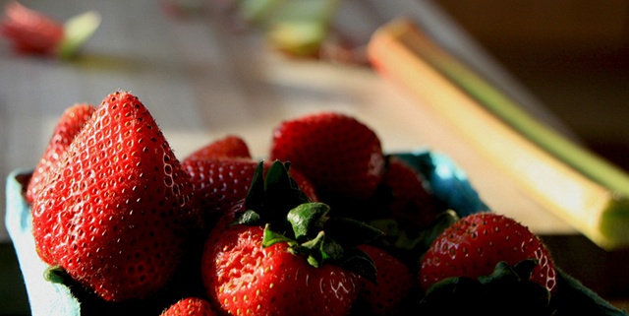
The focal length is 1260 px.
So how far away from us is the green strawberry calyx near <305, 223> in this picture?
~262 millimetres

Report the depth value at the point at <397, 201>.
~339 millimetres

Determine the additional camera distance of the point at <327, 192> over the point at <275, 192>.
~54 millimetres

